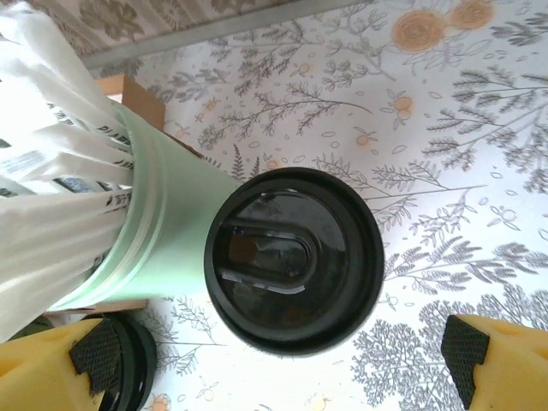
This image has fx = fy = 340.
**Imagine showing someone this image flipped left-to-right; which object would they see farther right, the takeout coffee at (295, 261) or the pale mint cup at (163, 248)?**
the pale mint cup

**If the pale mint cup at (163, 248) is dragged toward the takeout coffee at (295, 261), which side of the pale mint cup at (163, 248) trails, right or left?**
left

